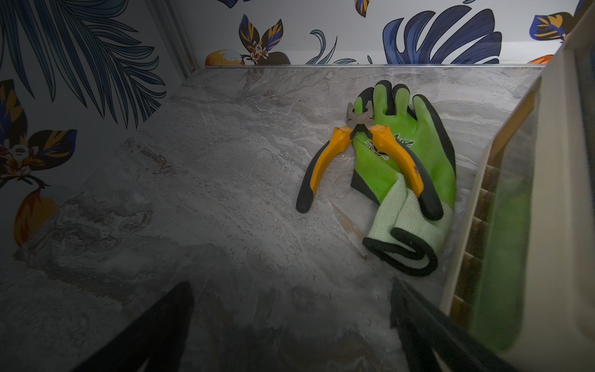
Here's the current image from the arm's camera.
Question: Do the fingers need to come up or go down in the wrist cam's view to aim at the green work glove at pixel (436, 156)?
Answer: up

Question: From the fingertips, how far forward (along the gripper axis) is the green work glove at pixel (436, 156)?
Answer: ~4.8 inches

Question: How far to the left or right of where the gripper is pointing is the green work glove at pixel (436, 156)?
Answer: 5.4 inches to the right

